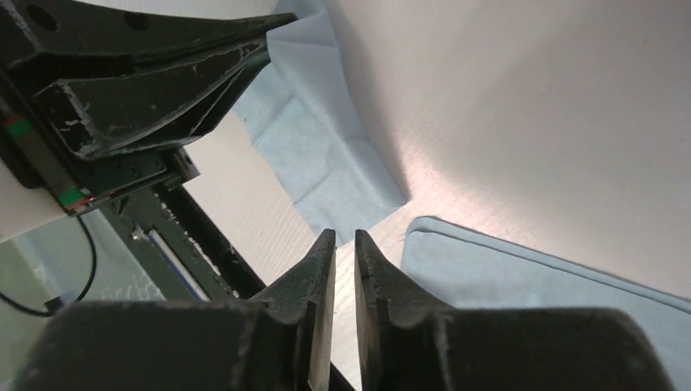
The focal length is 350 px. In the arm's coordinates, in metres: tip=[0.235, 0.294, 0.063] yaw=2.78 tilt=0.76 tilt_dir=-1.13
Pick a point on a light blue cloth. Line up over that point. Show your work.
Light blue cloth: at (310, 105)
Going straight down, the gripper lands at: (400, 196)
Error right in the image ≈ -0.047 m
Error up in the image ≈ 0.046 m
Image right, in the arm's axes = (cos(yaw), sin(yaw)) = (cos(2.78), sin(2.78)) = (-0.935, 0.354)
Image up, in the arm's axes = (-sin(yaw), cos(yaw)) = (-0.354, -0.935)
Move = error right × image right + error up × image up = -0.047 × (-0.935, 0.354) + 0.046 × (-0.354, -0.935) = (0.028, -0.060) m
Goal = tip + move = (0.235, 0.294) + (0.028, -0.060) = (0.263, 0.234) m
Length of the move = √(0.028² + (-0.060)²) = 0.066 m
Lined up to begin with (within 0.02 m)? 0.066 ≥ 0.02, so no
